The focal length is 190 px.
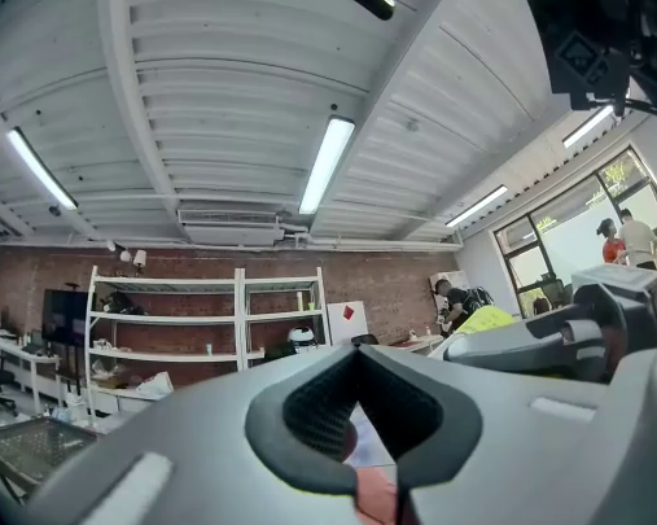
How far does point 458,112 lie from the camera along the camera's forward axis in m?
1.320

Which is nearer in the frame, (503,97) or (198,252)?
(503,97)

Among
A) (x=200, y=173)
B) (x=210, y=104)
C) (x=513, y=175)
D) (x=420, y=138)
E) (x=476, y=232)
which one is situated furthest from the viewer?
(x=476, y=232)

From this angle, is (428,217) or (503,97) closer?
(503,97)

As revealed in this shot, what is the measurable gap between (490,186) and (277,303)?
3930 mm

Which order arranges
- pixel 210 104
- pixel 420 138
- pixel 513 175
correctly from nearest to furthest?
pixel 210 104
pixel 420 138
pixel 513 175

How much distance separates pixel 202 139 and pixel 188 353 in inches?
100.46

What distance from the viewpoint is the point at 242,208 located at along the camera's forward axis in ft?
8.139

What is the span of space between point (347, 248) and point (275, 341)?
184.9 centimetres

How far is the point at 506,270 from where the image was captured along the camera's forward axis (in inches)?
128.62

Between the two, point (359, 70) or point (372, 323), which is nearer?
point (359, 70)

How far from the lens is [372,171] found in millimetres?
2144

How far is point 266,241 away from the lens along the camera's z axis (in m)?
2.915

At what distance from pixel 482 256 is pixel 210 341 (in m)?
5.473

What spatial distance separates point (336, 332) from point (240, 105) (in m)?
2.530

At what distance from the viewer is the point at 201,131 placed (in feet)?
4.608

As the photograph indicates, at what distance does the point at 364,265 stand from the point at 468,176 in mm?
2271

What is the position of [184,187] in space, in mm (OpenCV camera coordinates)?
(-1748, -862, 2018)

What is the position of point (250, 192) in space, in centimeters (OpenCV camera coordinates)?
(-98.5, -85.8, 230.9)

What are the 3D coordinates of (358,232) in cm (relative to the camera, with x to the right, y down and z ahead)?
(56.0, -56.6, 364.5)

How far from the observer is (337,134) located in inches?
49.59

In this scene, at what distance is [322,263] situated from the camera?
332.9cm

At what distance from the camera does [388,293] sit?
3.492m
